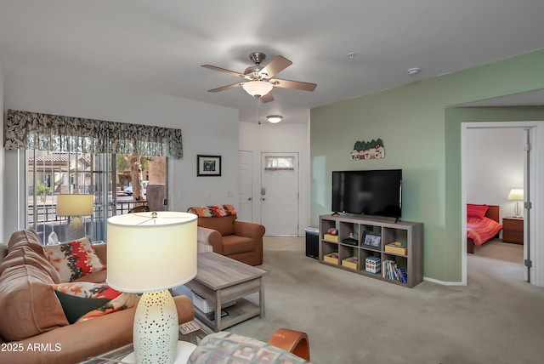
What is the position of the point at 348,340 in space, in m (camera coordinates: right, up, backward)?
(0.63, -1.30, -2.34)

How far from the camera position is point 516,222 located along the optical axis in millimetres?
5586

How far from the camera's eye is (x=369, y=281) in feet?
12.1

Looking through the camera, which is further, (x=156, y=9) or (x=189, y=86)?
(x=189, y=86)

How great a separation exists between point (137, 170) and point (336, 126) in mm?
3329

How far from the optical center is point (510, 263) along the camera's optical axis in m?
4.42

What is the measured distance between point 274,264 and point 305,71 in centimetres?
282

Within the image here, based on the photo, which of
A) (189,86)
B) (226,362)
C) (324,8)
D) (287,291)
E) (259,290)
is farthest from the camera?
(189,86)

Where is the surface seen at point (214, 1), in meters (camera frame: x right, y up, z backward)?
(-0.42, 1.33, -2.08)

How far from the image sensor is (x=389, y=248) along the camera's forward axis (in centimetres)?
372

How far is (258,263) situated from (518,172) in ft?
18.9

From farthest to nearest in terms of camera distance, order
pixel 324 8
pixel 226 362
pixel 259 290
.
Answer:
1. pixel 259 290
2. pixel 324 8
3. pixel 226 362

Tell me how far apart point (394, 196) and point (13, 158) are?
15.4 ft

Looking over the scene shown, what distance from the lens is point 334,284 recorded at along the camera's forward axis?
11.8ft

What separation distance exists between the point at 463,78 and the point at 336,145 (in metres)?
1.99

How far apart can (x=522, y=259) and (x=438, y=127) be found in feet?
9.47

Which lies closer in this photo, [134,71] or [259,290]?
[259,290]

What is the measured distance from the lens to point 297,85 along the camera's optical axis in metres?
2.84

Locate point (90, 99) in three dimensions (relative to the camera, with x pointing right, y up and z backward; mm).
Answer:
(-2422, 1106, -3787)

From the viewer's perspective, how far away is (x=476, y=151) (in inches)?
255

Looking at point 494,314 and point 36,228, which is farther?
point 36,228

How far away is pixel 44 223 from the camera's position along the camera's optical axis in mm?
3627

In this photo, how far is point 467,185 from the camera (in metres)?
6.54
